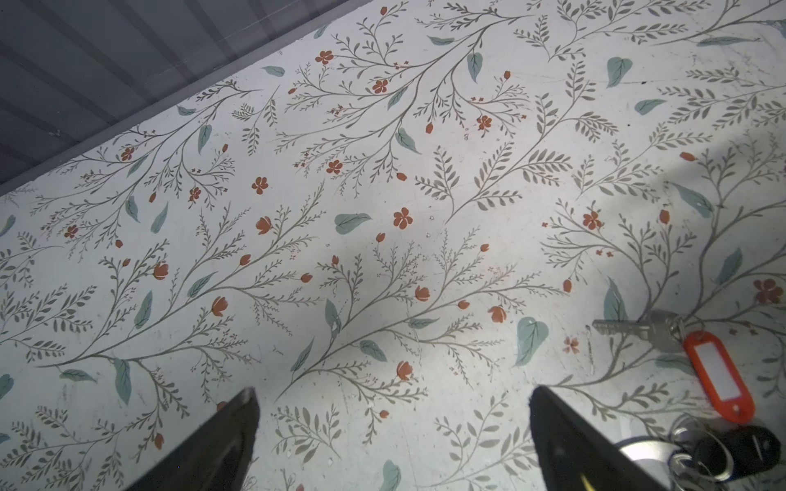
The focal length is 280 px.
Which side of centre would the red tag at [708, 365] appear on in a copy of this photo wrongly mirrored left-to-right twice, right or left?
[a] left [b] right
[b] right
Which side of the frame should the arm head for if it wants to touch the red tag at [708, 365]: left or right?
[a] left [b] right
[b] right
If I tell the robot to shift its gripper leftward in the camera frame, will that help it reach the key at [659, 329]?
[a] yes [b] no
[b] no
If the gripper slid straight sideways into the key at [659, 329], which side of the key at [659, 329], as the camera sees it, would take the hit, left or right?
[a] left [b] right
[a] left
